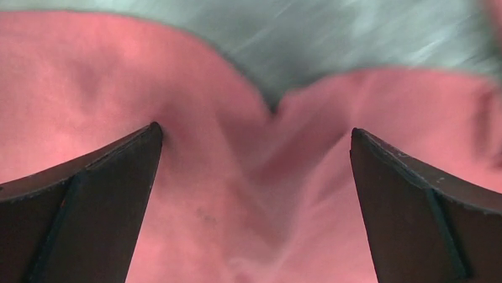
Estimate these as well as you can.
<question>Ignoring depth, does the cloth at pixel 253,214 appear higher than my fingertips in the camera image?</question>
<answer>No.</answer>
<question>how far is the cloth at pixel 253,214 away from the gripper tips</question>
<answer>0.046 metres.</answer>
